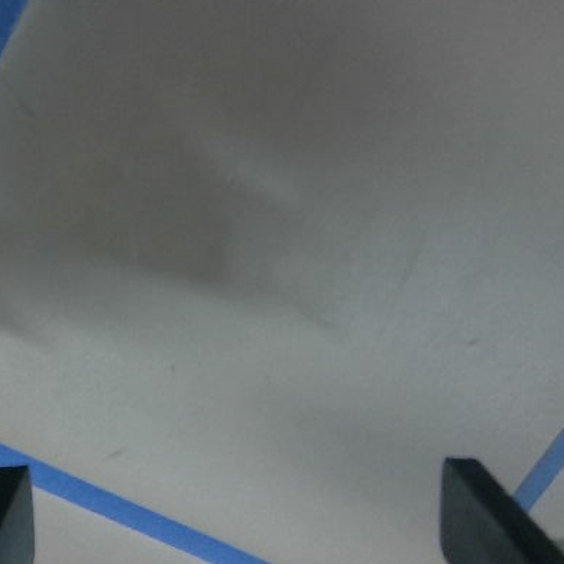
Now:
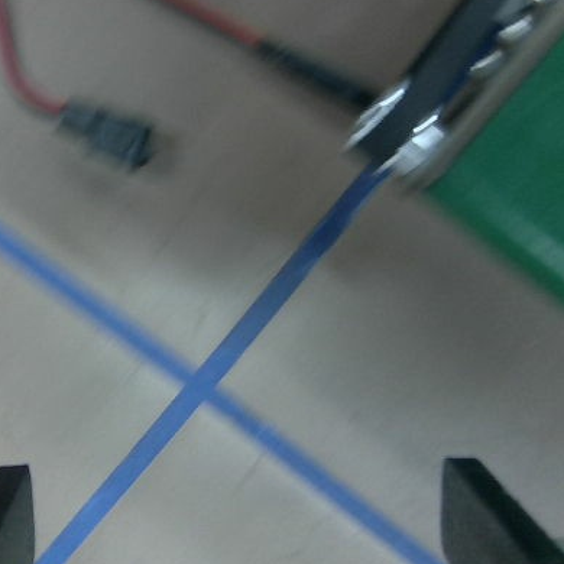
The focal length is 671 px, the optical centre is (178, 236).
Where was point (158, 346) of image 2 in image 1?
out of view
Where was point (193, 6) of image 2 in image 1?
out of view
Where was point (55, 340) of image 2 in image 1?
out of view
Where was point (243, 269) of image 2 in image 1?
out of view
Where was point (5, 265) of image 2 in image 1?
out of view
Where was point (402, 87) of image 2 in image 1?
out of view
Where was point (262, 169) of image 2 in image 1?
out of view
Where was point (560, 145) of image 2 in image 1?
out of view
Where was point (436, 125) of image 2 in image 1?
out of view
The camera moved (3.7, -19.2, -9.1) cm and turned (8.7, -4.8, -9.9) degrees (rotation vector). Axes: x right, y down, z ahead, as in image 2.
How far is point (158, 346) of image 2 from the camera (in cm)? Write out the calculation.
Same point in image 1: out of view, so can't triangulate
Depth ≈ 28.5 cm
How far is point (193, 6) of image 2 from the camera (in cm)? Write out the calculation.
Same point in image 1: out of view, so can't triangulate
Depth ≈ 27.1 cm
